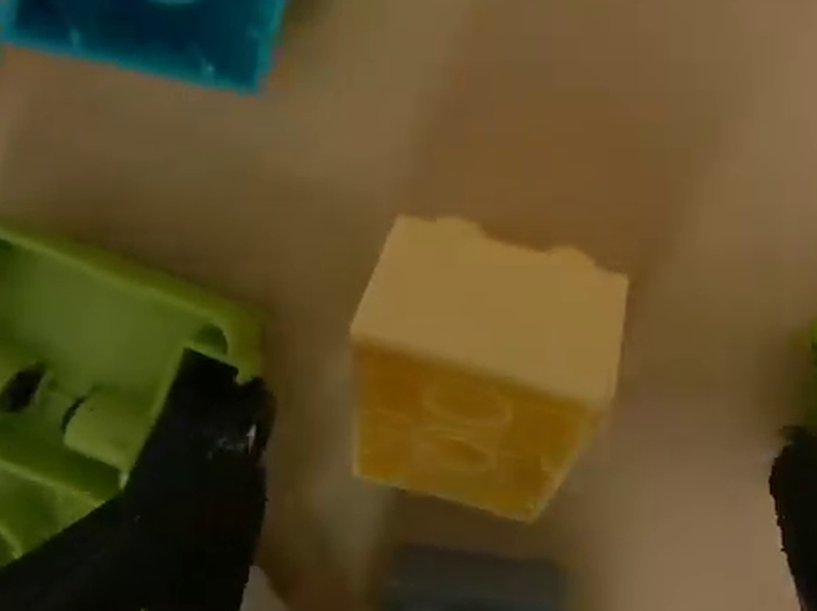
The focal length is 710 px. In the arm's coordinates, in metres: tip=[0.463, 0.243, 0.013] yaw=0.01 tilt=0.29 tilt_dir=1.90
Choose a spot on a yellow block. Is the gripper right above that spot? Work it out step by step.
Yellow block: at (486, 357)
Spot straight below the gripper: (513, 464)
Gap right in the image ≈ -0.004 m
Gap up in the image ≈ 0.017 m
Image right, in the arm's axes = (cos(yaw), sin(yaw)) = (cos(0.01), sin(0.01)) = (1.000, 0.010)
Image up, in the arm's axes = (-sin(yaw), cos(yaw)) = (-0.010, 1.000)
Move = gap right * image right + gap up * image up = -0.004 * (1.000, 0.010) + 0.017 * (-0.010, 1.000) = (-0.004, 0.017) m
Target = tip + move = (0.463, 0.243) + (-0.004, 0.017) = (0.459, 0.260) m
Distance to move = sqrt((-0.004)^2 + 0.017^2) = 0.017 m
Lined up (within 0.02 m)? 0.017 < 0.02, so yes
